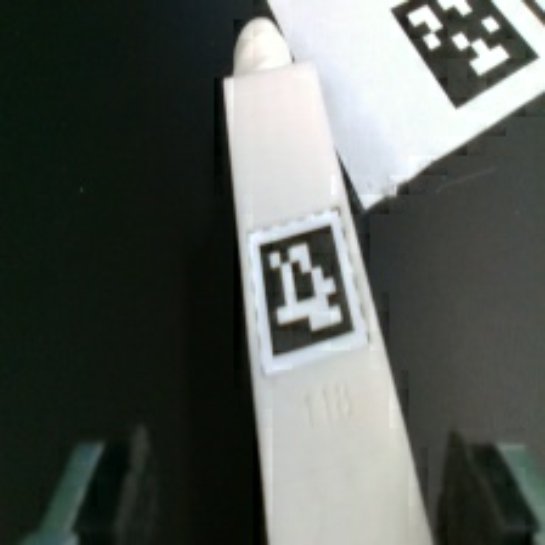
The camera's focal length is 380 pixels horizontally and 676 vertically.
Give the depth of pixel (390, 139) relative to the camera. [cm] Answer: 15.4 cm.
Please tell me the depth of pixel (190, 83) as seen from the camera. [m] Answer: 0.173 m.
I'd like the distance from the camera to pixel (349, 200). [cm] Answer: 14.3 cm.
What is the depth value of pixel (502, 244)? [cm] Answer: 13.4 cm.
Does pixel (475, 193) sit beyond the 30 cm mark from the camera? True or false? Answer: False.
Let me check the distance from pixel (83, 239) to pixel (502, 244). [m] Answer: 0.149 m.
